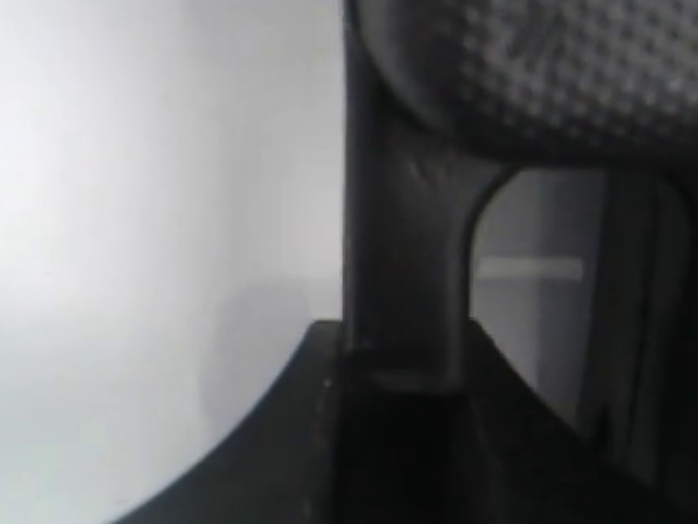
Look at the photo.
Report the point-to-point distance between the surface at 396,114 and the surface at 76,495. -> 11.3 centimeters
Report the point-to-point distance between the surface at 159,321 and the surface at 590,519. -> 10.0 centimeters
Report the point-to-point distance between the surface at 307,346 and the surface at 162,34. -> 5.8 centimeters
